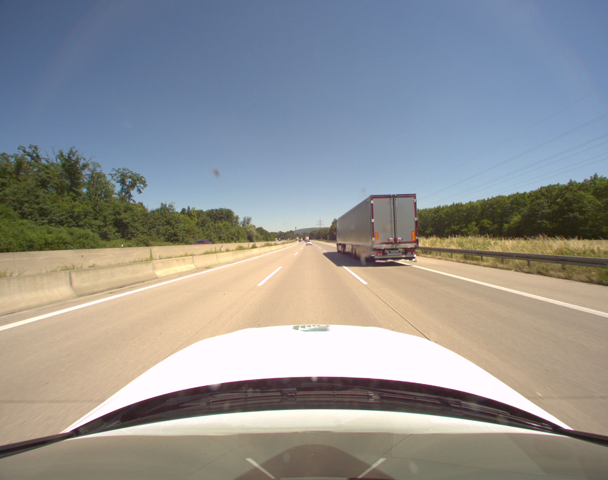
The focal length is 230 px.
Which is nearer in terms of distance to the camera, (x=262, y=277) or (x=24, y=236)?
(x=262, y=277)

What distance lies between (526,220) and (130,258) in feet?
353

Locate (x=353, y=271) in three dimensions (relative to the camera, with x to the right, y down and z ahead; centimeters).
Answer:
(211, 150, 1049)

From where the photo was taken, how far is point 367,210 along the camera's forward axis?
525 inches

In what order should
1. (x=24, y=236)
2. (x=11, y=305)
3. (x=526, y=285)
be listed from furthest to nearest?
(x=24, y=236) → (x=526, y=285) → (x=11, y=305)

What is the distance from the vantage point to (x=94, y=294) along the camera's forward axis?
7.00m

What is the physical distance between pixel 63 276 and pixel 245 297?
216 inches

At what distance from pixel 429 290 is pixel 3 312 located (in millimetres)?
10376

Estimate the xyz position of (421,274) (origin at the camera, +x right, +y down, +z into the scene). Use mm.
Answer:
(4608, 1424, 9284)

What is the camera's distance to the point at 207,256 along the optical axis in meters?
15.8

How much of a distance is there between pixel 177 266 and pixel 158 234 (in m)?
47.0

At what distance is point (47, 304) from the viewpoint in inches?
236

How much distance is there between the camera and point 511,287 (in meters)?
6.53

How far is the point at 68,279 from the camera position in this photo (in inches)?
265

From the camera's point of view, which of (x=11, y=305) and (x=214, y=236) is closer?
(x=11, y=305)

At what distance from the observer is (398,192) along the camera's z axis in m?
11.6

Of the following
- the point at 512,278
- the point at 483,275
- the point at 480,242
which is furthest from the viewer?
the point at 480,242

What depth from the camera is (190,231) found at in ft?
201

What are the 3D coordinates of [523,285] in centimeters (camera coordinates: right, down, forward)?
(645, 138, 682)

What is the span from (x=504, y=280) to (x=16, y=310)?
1360 cm

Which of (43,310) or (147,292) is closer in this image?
(43,310)

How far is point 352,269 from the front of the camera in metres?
11.2

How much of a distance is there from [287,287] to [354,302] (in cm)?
263
